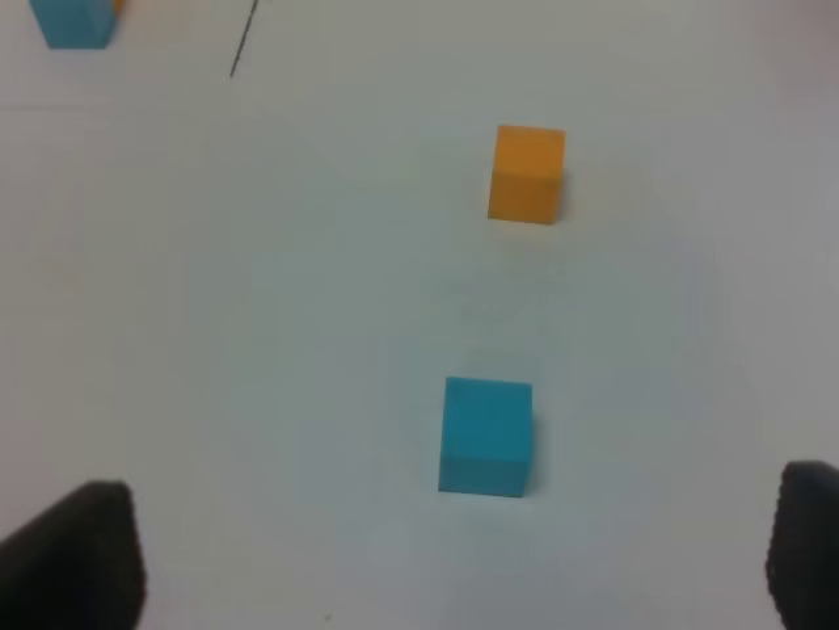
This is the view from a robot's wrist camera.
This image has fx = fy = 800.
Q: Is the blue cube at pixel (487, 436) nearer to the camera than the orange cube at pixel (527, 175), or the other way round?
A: The blue cube
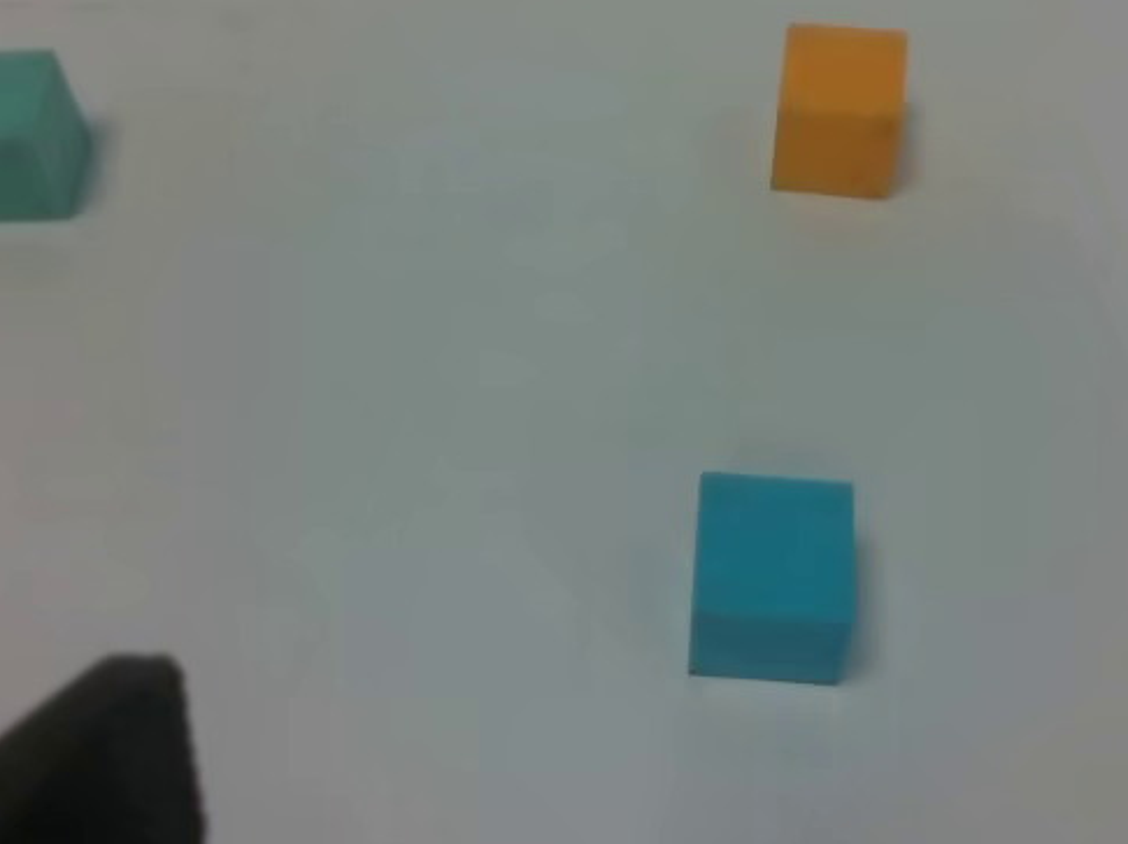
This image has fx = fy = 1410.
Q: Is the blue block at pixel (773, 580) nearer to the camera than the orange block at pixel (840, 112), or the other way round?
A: The blue block
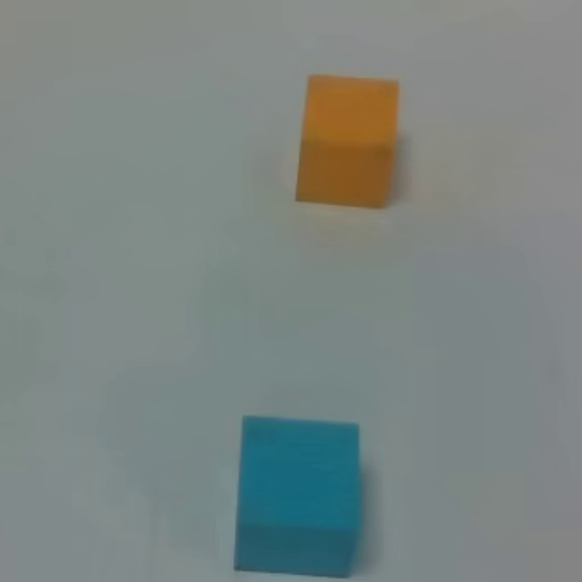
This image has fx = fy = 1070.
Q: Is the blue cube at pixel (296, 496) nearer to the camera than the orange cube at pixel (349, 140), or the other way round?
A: The blue cube
